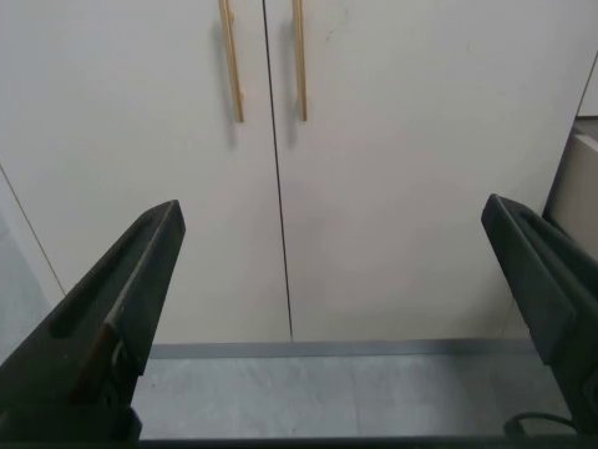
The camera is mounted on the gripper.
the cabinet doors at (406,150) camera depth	55.5 cm.
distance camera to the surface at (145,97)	51.0 cm.
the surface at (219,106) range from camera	51.8 cm.
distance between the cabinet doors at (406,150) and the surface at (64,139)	46.2 cm.
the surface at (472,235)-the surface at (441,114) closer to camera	The surface at (441,114).
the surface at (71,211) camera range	60.8 cm.
